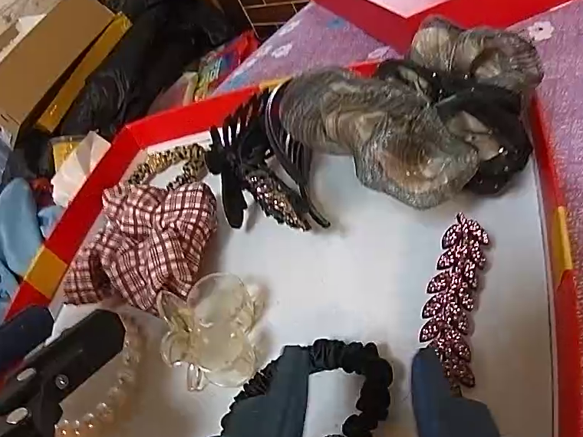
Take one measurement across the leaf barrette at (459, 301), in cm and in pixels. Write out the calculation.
True size ≈ 1.7 cm
Edges: (427, 298), (478, 304)
Size in pixels = √((478 - 427)² + (304 - 298)²) = 51 px
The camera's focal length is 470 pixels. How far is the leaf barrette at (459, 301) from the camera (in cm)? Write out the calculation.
Distance from the camera = focal length · true size / size in pixels = 470 · 1.7 / 51 = 15.7 cm
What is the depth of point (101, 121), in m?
0.82
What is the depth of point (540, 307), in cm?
15.0
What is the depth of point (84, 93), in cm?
83.0
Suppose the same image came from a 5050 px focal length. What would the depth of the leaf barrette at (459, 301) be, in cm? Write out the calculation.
Distance from the camera = focal length · true size / size in pixels = 5050 · 1.7 / 51 = 168.3 cm
